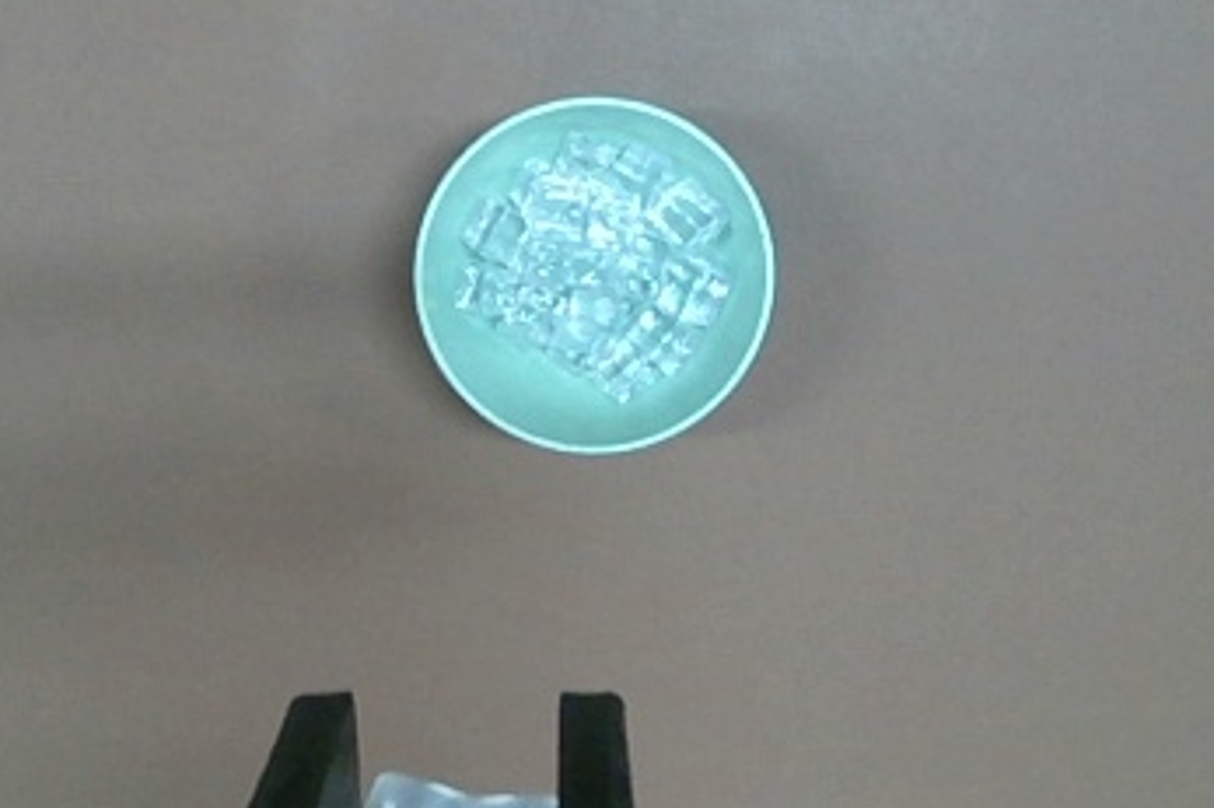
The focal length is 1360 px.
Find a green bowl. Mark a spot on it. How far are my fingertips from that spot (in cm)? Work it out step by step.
Where the fingertips would meet: at (454, 767), depth ≈ 16.4 cm
Green bowl: at (502, 376), depth ≈ 53.5 cm
Forward = object depth − fingertip depth = 53.5 − 16.4 = 37.1 cm
Right of the fingertips ≈ -0.5 cm
Down from the fingertips ≈ -2.0 cm
Total distance = √(forward² + right² + down²) = √(37.1² + (-0.5)² + (-2.0)²) = 37.2 cm
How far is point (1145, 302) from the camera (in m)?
0.559
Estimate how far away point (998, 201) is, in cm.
55.3
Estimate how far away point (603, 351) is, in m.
0.541
